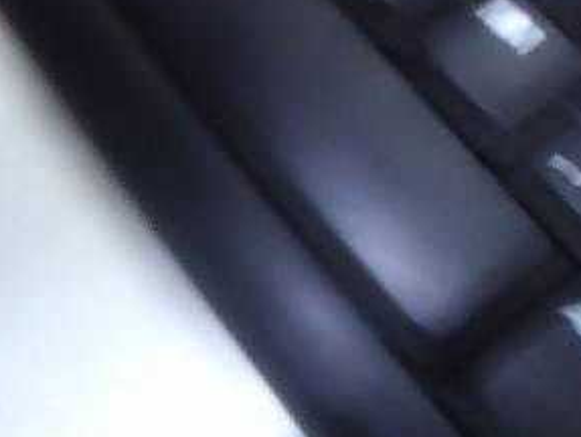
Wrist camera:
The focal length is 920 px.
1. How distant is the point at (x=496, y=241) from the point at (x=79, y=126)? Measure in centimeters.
6.4 centimeters.
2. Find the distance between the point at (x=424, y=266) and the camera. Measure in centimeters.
11.2 centimeters.
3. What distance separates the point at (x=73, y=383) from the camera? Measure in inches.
5.1 inches.
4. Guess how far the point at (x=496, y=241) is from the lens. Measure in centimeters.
11.0 centimeters.
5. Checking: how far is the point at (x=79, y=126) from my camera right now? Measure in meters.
0.136 meters.
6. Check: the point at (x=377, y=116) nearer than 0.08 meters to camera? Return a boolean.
False
